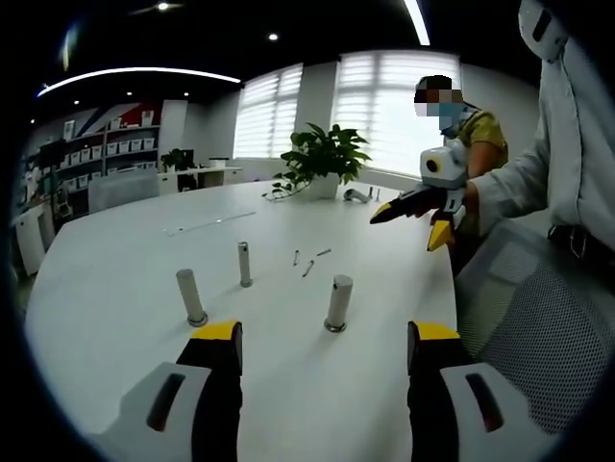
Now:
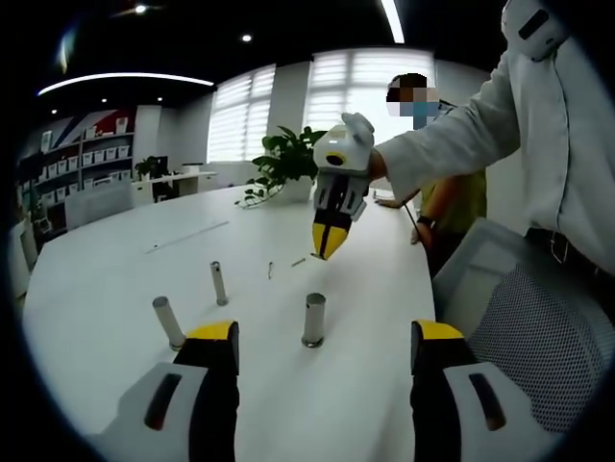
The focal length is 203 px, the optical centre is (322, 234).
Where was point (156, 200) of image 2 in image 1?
[180, 191]
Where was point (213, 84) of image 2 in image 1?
[240, 81]
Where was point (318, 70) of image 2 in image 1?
[345, 71]
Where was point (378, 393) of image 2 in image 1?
[397, 382]
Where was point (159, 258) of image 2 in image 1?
[183, 241]
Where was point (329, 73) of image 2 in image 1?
[356, 74]
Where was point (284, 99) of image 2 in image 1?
[312, 98]
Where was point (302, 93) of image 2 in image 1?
[329, 93]
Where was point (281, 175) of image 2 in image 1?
[308, 171]
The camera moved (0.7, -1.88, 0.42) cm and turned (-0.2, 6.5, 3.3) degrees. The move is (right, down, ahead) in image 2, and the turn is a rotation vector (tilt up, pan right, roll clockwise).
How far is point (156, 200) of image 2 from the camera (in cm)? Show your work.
Match in image 1: (180, 191)
Lens distortion: too large to triangulate
Estimated depth: about 275.5 cm
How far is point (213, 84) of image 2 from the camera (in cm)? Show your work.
Match in image 1: (240, 81)
Lens distortion: too large to triangulate
Estimated depth: about 285.0 cm
